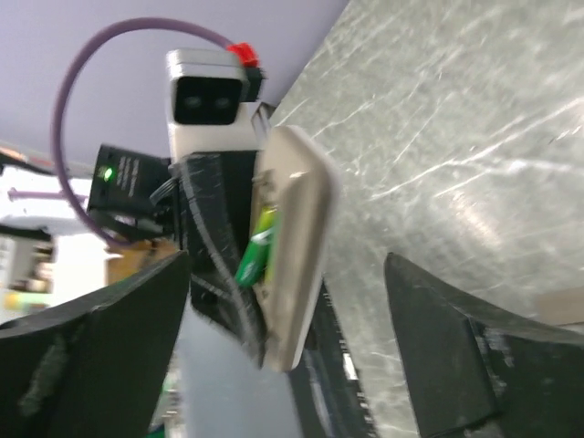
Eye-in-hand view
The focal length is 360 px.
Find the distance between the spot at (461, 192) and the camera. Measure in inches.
13.9 inches
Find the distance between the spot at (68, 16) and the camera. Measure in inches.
19.9 inches
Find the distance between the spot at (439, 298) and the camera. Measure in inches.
3.7 inches
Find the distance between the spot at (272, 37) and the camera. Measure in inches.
23.9 inches
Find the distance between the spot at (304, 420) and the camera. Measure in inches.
18.0 inches
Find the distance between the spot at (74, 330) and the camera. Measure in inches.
3.0 inches
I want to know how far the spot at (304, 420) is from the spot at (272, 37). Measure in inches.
23.1 inches
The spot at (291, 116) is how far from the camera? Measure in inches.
24.7 inches
